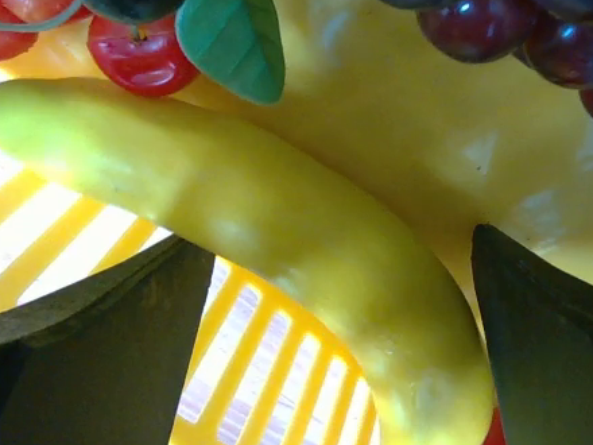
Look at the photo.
To reach the long yellow fruit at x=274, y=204, the hand has to go left.
